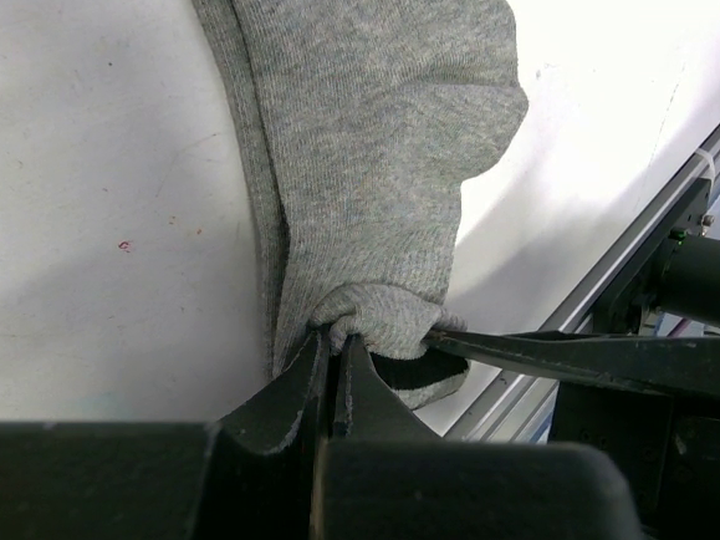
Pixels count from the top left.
Depth reading at the surface at x=530, y=50?
=> 19.3 centimeters or so.
Hey, which is nearer the camera, the surface at x=300, y=398 or the surface at x=458, y=81?
=> The surface at x=300, y=398, I think.
How far away does the surface at x=505, y=166 sit from the point where this was shot?
=> About 20.3 centimeters.
